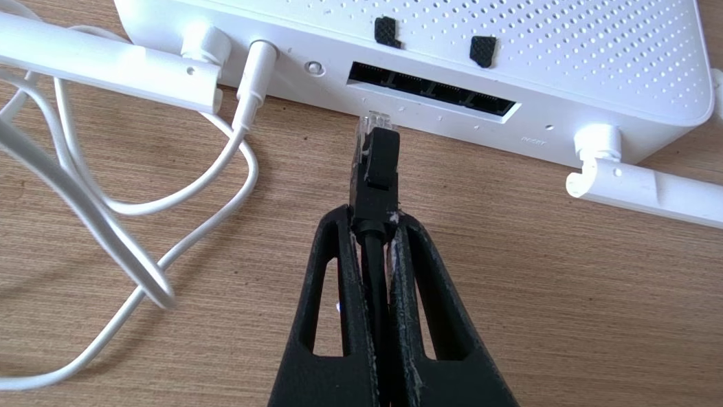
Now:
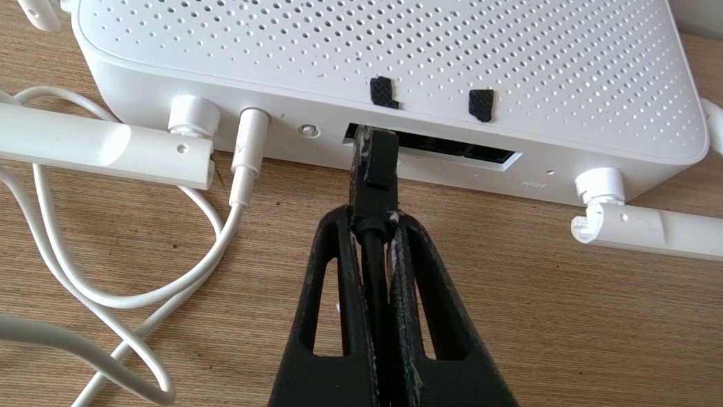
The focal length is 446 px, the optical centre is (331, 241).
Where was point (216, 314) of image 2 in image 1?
[250, 237]
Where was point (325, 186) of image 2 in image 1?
[349, 124]
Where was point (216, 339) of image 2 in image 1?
[251, 259]
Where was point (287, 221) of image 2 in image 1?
[314, 155]
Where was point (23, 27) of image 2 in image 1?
out of view
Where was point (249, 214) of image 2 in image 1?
[279, 147]
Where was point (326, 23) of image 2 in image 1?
out of view
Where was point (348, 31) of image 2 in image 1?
out of view
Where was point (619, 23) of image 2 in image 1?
out of view
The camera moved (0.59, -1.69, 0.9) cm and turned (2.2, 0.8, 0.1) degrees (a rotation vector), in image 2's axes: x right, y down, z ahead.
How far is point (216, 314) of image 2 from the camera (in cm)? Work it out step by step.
Match in image 1: (250, 237)
Lens distortion: small
With the camera's turn undone = (250, 237) rotated by (-2.2, -0.8, -0.1) degrees = (244, 254)
Disparity in y = 254 − 314 = -60 px
Pixels from centre = 254 − 241 = 13 px
Depth = (focal length × move down − pixels from centre × move ahead) / disparity = (446 × (-1.69) − 13 × 0.9) / (-60) = (-753.74 − 11.7) / (-60) = -765.44 / (-60) = 12.8 cm
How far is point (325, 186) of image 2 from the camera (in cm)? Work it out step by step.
Match in image 1: (349, 124)
Lens distortion: small
With the camera's turn undone = (349, 124) rotated by (-2.2, -0.8, -0.1) degrees = (342, 142)
Disparity in y = 142 − 186 = -44 px
Pixels from centre = 142 − 241 = -99 px
Depth = (focal length × move down − pixels from centre × move ahead) / disparity = (446 × (-1.69) − (-99) × 0.9) / (-44) = (-753.74 − (-89.1)) / (-44) = -664.64 / (-44) = 15.1 cm
